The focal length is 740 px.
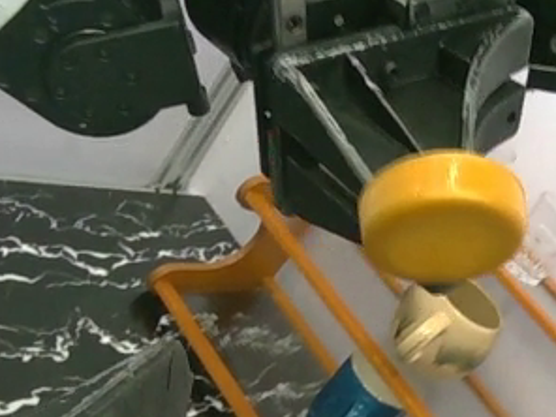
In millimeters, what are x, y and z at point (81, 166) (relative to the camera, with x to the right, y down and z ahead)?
(-246, -52, 1000)

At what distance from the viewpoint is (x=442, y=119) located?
0.762 feet

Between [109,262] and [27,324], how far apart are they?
151 millimetres

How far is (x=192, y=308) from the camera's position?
2.808 feet

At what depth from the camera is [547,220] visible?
2.152ft

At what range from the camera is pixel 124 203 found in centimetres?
95.5

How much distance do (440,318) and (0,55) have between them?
1.489 feet

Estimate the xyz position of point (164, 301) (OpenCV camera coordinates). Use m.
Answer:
(-0.119, 0.101, 0.816)

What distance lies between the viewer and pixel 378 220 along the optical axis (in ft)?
0.546

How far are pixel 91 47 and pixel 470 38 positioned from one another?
0.464 feet

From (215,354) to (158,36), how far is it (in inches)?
20.89

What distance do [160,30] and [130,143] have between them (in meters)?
0.736

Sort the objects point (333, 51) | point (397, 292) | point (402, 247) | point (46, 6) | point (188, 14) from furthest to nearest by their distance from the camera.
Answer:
1. point (397, 292)
2. point (188, 14)
3. point (46, 6)
4. point (333, 51)
5. point (402, 247)

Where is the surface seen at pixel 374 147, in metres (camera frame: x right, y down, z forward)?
(0.029, -0.018, 0.216)

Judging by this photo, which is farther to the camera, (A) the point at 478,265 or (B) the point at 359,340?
(B) the point at 359,340

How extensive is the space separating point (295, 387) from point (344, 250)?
0.558ft

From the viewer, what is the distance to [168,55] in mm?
305

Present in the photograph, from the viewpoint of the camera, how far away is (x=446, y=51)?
0.809 feet

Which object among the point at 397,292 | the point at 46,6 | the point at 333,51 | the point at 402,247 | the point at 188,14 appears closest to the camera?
the point at 402,247

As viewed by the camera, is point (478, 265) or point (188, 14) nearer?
point (478, 265)

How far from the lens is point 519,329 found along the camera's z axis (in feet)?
2.404

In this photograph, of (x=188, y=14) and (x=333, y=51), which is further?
(x=188, y=14)

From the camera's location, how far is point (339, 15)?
0.794 ft
